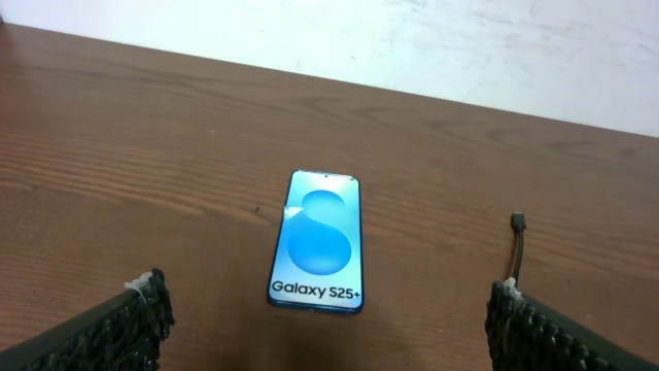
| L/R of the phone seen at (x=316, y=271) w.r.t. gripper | Left |
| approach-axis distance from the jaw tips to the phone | 14 centimeters |
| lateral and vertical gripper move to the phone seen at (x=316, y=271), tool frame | Left 1 centimeter, then down 11 centimeters |
